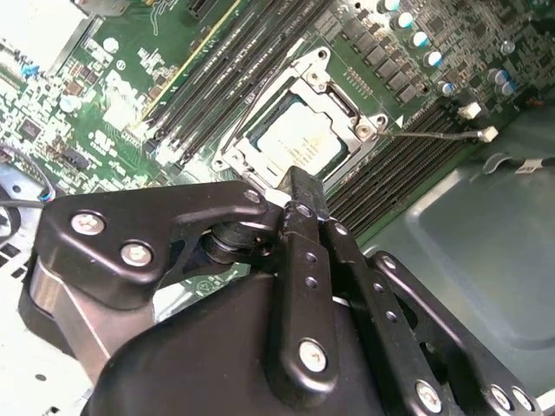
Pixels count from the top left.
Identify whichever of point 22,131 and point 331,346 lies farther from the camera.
Point 22,131

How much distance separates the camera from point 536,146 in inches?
7.9 inches

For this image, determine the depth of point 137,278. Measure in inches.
2.7 inches

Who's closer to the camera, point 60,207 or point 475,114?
Point 60,207

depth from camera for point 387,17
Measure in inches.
7.8 inches

